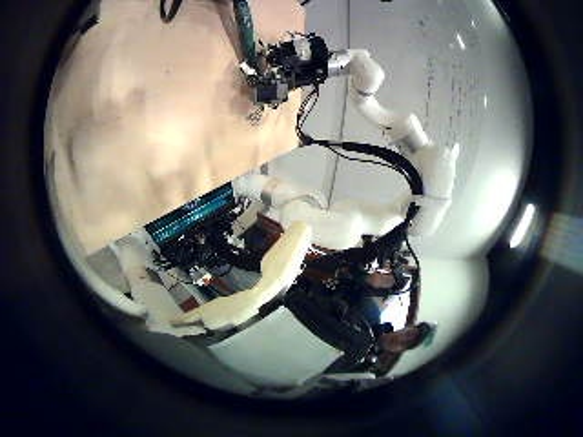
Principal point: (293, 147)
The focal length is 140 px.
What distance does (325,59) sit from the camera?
29.8cm

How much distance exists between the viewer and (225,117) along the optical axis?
0.352 metres

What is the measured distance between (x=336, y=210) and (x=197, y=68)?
46.3cm

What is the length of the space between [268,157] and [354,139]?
80.1cm

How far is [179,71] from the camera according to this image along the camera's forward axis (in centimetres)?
21.3

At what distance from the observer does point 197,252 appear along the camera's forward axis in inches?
14.73

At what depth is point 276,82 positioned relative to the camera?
0.931 feet

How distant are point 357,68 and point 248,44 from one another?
28.2 cm

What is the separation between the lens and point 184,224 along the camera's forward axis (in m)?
0.315

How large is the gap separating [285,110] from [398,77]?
0.914 metres

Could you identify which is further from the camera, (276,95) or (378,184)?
(378,184)

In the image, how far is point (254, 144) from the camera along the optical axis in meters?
0.478

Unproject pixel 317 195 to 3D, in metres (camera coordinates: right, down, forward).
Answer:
(0.071, 0.140, 0.388)

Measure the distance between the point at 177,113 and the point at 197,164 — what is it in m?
0.134

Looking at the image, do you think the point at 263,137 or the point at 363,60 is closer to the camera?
the point at 363,60

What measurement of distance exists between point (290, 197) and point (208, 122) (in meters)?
0.298

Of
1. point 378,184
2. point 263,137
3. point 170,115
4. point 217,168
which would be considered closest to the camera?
point 170,115

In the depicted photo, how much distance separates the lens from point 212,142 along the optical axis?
332 millimetres

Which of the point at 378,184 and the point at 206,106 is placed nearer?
the point at 206,106

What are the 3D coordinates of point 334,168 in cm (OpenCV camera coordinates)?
(37.5, 19.0, 123.6)

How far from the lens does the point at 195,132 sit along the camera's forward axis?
0.286m

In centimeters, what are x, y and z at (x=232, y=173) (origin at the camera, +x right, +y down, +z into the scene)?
(-19.5, 8.3, 41.3)

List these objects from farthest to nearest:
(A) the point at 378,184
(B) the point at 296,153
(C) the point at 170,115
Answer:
(B) the point at 296,153
(A) the point at 378,184
(C) the point at 170,115
